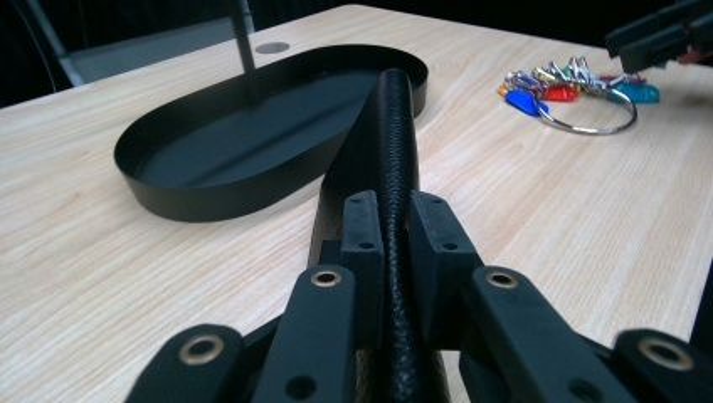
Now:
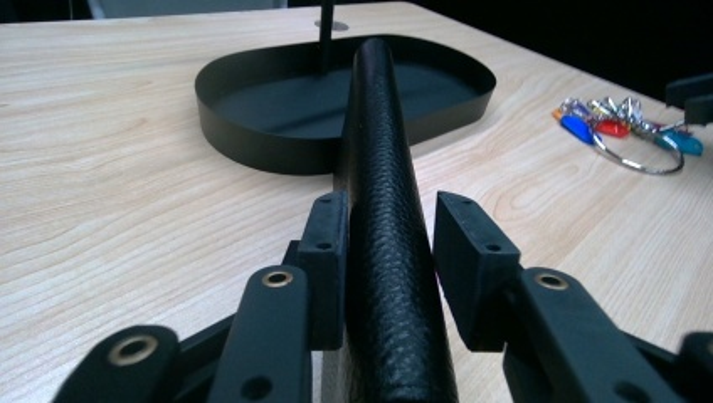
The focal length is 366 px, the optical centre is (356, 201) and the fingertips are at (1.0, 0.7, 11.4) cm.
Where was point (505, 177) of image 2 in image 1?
[442, 174]
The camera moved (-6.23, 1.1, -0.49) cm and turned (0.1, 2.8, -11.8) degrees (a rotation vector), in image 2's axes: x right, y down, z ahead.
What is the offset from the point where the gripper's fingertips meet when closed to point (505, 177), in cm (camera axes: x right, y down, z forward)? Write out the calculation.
In image 1: (442, 174)
Lens distortion: small
Without the rotation = (442, 174) rotated by (-0.1, -2.8, 11.8) degrees = (427, 191)
Parallax in x = 427 - 505 = -78 px
Pixels from centre = 427 - 356 = 71 px
Depth = (focal length * move right - pixels from centre * move ahead) / parallax = (366 * (-6.23) - 71 * (-0.49)) / (-78) = (-2280.18 - (-34.79)) / (-78) = -2245.39 / (-78) = 28.8 cm
Right of the camera = (x - centre x) * depth / focal length = (505 - 356) * 28.8 / 366 = 11.7 cm
Down from the camera = (y - centre y) * depth / focal length = (177 - 201) * 28.8 / 366 = -1.9 cm
From the fingertips = (right, down, depth) - fingertips = (11.7, -1.9, 28.8) - (1.0, 0.7, 11.4) = (10.7, -2.6, 17.4) cm
Between the fingers? no
